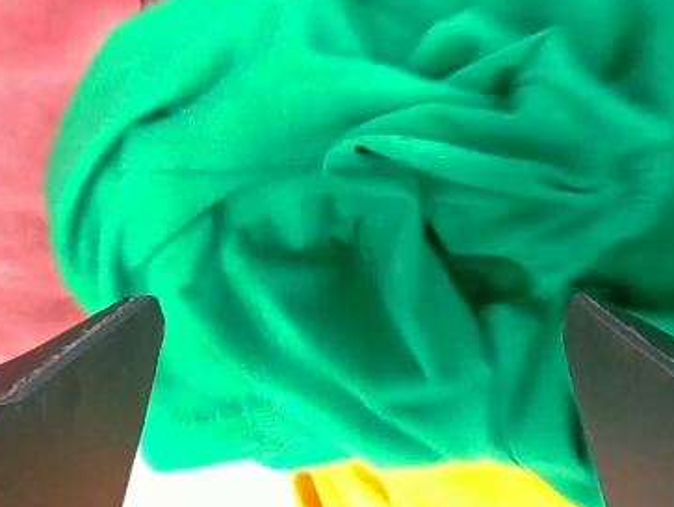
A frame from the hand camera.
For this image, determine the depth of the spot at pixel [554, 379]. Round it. Approx. 18 cm.
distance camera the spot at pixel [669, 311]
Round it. Approx. 17 cm.
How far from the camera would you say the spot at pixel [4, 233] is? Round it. Approx. 26 cm.
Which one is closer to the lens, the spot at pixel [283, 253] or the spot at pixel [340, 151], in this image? The spot at pixel [340, 151].
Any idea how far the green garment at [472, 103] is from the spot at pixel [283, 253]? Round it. Approx. 6 cm.
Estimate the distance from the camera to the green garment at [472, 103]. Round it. Approx. 15 cm.
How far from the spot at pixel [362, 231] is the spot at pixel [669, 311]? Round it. Approx. 7 cm.
